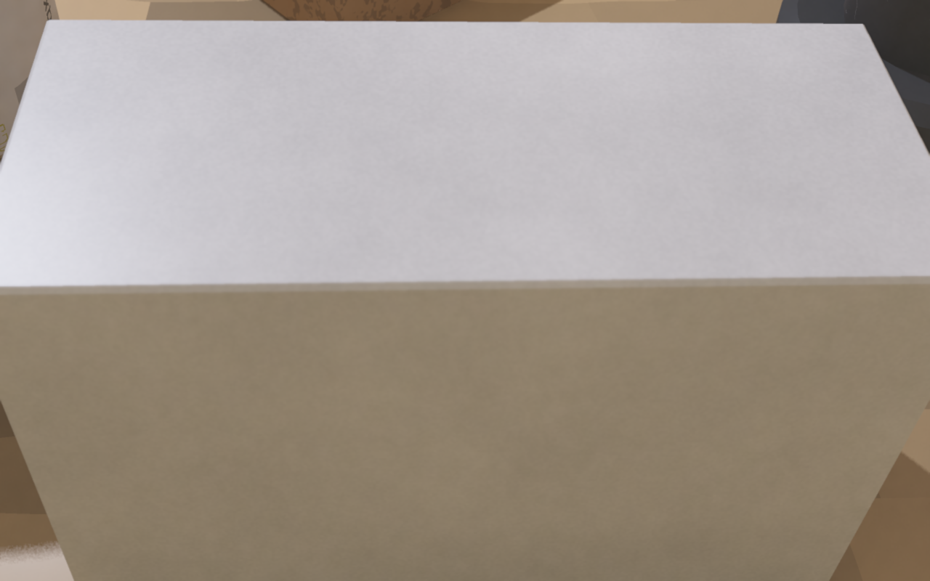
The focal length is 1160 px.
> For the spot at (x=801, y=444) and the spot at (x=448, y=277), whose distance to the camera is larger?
The spot at (x=801, y=444)
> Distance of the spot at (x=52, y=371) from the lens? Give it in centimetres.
16.7 centimeters
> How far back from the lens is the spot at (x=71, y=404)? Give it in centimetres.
17.3 centimeters
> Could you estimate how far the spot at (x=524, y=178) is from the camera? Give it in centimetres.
17.4 centimeters
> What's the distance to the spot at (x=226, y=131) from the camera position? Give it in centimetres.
17.8 centimeters
